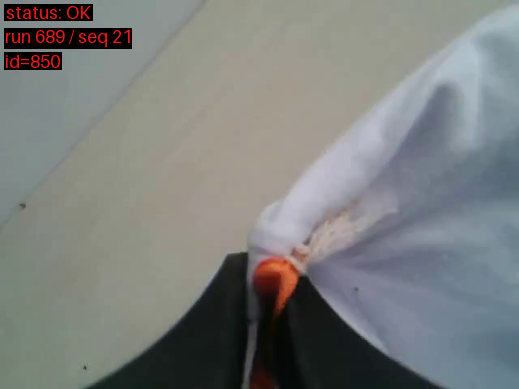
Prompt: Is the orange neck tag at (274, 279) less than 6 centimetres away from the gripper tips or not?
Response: yes

